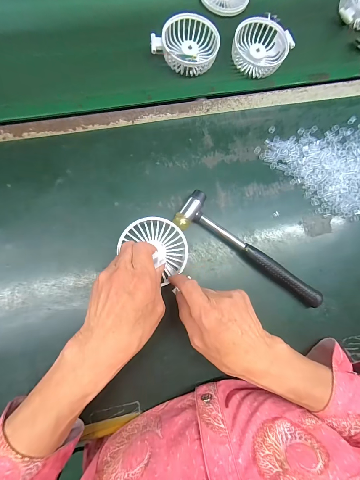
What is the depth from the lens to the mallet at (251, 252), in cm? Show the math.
Edges: (188, 196), (318, 307)
Physical size across the line of sight: about 24.6 cm
Apparent size = sqrt((318 - 188)^2 + (307 - 196)^2) = 171 px
Focal length: about 240 px
Distance = focal length * physical size / apparent size = 240 * 24.6 / 171 = 34.5 cm
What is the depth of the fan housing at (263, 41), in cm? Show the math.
Edges: (279, 24), (237, 69)
Physical size across the line of sight: about 10.2 cm
Apparent size = sqrt((279 - 237)^2 + (69 - 24)^2) = 62 px
Distance = focal length * physical size / apparent size = 240 * 10.2 / 62 = 39.5 cm
